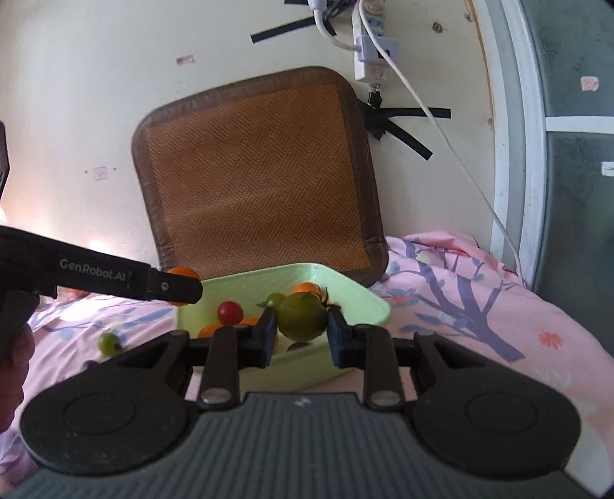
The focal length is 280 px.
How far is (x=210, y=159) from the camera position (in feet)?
1.393

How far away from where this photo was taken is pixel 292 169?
0.427 m

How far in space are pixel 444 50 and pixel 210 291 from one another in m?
0.551

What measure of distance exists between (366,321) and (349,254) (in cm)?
21.5

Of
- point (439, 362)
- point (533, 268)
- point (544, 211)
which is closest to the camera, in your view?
point (439, 362)

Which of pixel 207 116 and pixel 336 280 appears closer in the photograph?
pixel 336 280

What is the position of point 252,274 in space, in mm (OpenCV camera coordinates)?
(-56, 33, 333)

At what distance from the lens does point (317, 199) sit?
43.4 centimetres

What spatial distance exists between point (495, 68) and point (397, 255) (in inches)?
16.07

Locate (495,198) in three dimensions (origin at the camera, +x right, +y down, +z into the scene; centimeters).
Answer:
(37.9, -9.3, 45.4)

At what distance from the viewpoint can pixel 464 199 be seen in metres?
0.461

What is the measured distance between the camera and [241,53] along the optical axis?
0.387m

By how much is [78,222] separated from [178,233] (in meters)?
0.254

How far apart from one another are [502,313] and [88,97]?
2.485 feet

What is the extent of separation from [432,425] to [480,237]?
1.797ft

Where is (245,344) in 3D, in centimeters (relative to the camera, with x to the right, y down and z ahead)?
(-1.9, 3.4, 9.5)

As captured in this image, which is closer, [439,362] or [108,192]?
[439,362]

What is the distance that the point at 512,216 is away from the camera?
16.64 inches

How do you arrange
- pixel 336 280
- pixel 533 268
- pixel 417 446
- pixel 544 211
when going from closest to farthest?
pixel 417 446 → pixel 336 280 → pixel 544 211 → pixel 533 268

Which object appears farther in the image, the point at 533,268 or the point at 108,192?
the point at 108,192

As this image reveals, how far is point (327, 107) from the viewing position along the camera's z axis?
15.69 inches

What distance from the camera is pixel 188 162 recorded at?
1.397ft

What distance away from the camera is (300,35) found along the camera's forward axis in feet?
1.246
